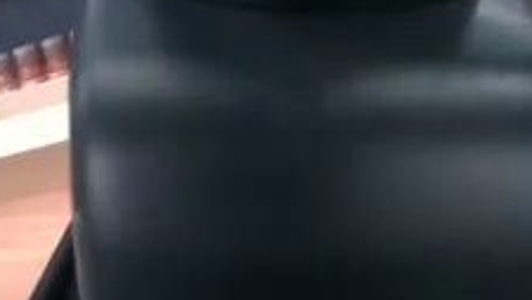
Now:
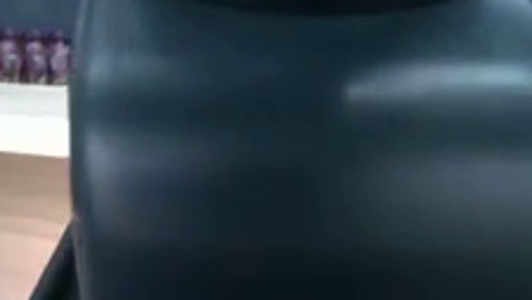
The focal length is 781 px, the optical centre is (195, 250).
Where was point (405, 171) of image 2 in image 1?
on the gripper
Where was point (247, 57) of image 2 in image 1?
on the gripper
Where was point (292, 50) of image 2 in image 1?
on the gripper
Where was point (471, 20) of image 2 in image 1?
on the gripper
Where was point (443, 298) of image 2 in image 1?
on the gripper
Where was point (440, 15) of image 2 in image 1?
on the gripper
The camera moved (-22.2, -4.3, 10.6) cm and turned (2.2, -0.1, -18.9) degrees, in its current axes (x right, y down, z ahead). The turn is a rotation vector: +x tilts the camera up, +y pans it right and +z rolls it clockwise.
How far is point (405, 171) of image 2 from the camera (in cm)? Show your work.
Match in image 1: it moves with the camera, so can't triangulate
Depth ≈ 5.1 cm
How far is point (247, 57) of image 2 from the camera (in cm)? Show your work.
Match in image 1: it moves with the camera, so can't triangulate
Depth ≈ 5.2 cm
